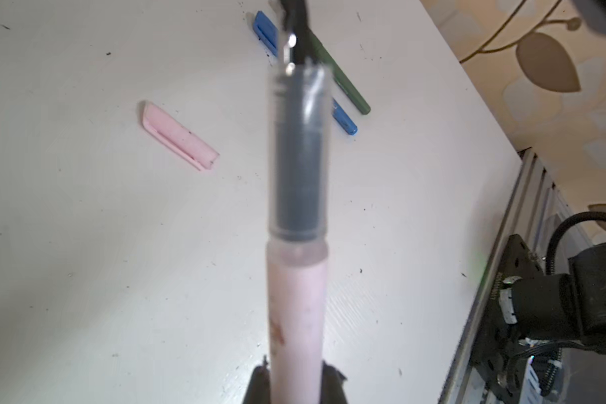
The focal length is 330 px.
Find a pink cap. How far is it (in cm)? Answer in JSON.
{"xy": [180, 136], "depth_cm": 23.6}
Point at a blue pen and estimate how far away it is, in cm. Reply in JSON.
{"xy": [345, 121], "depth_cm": 33.1}
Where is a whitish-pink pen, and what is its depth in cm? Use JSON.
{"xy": [296, 301], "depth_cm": 6.1}
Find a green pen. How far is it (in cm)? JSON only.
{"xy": [346, 86], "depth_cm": 34.8}
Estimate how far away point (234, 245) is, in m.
0.238
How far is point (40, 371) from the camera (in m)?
0.165
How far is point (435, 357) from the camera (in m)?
0.313
